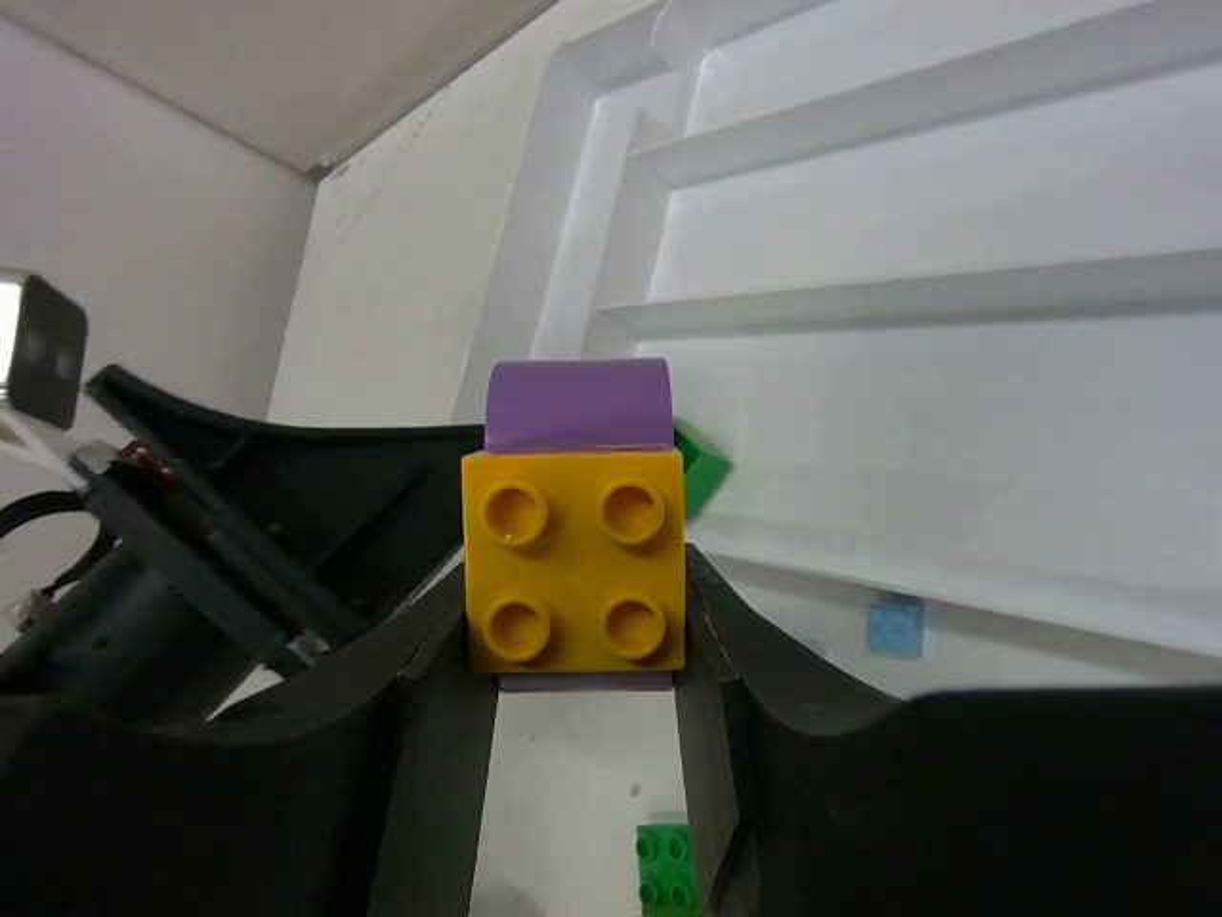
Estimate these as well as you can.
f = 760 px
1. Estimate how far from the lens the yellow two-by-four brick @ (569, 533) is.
Approx. 11.1cm.
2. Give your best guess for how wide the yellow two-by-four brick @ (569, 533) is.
Approx. 3.1cm.
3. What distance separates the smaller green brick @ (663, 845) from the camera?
Approx. 29.1cm.
